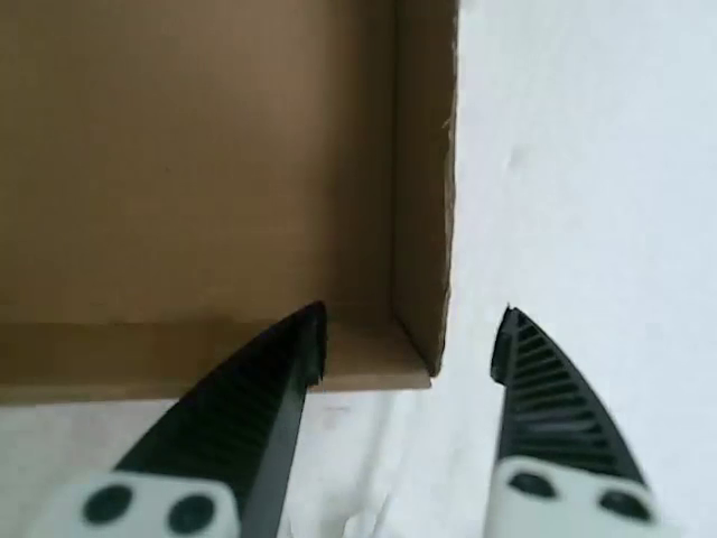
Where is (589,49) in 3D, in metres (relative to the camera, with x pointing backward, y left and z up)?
(-0.182, -0.084, 0.076)

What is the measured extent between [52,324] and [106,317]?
0.02m

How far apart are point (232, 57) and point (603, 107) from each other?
0.13m

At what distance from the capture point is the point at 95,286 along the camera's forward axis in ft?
0.55

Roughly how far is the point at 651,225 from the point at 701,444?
9.0 cm

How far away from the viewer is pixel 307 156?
0.17m

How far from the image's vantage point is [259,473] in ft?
0.27

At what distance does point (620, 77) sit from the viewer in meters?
0.18

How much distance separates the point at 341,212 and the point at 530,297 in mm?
75

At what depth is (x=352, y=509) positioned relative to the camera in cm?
18.6

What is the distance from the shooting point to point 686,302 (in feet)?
0.62

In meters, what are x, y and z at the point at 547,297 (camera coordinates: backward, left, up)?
(-0.183, -0.070, -0.013)

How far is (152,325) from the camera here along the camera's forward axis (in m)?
0.17

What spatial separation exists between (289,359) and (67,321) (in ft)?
0.32

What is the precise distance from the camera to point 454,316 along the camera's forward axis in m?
0.18

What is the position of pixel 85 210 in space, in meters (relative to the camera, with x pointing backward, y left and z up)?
(-0.165, 0.087, 0.017)

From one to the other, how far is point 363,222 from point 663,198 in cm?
10.9

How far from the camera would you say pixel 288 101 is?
0.17 meters
